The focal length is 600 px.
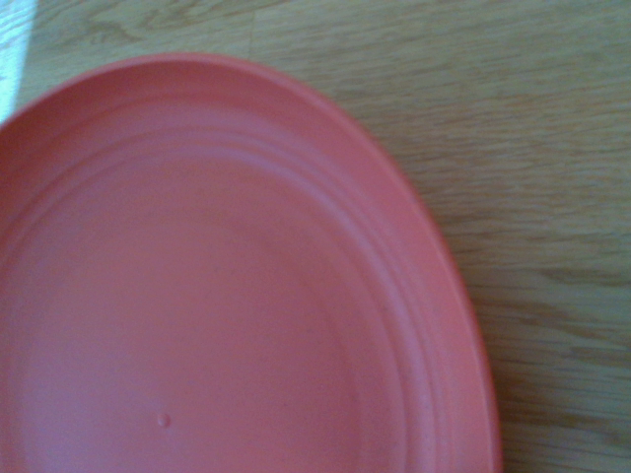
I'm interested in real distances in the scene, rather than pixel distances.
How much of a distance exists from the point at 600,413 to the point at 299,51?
13.8cm

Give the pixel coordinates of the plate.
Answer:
(217, 296)

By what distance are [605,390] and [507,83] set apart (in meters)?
0.081

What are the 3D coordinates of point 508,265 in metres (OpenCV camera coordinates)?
(0.048, 0.009, 0.151)

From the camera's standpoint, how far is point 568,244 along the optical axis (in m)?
0.145

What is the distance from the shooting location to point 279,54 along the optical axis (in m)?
0.203

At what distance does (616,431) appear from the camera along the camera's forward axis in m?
0.132

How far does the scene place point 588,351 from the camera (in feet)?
0.454

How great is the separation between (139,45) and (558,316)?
18.6 centimetres

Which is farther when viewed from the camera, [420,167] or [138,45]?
[138,45]

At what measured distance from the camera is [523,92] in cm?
15.9

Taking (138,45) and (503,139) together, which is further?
(138,45)

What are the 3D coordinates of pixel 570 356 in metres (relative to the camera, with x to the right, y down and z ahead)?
(0.059, 0.029, 0.140)

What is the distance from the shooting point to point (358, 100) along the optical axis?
183 mm

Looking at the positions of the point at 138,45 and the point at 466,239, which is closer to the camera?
the point at 466,239

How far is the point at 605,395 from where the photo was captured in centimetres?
13.5

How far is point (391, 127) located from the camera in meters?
0.175
